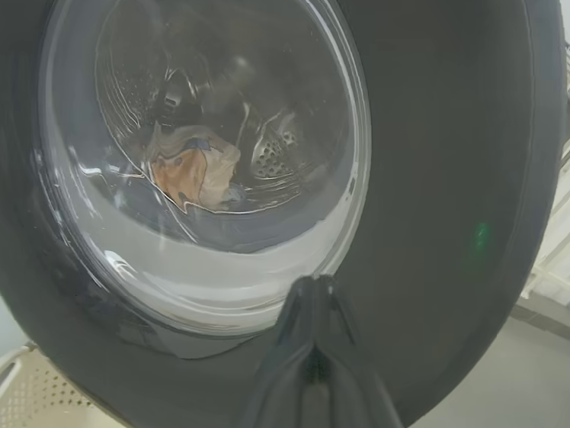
| farther one between the spot at pixel [561, 227] and the spot at pixel [17, 38] | The spot at pixel [561, 227]. |
| viewer distance to the spot at pixel [520, 408] | 0.948 m. |
| depth at the spot at pixel [528, 332] | 1.400 m. |
| the spot at pixel [61, 386] distance to camera | 0.497 m. |
| the spot at pixel [534, 310] z distance from camera | 1.426 m. |
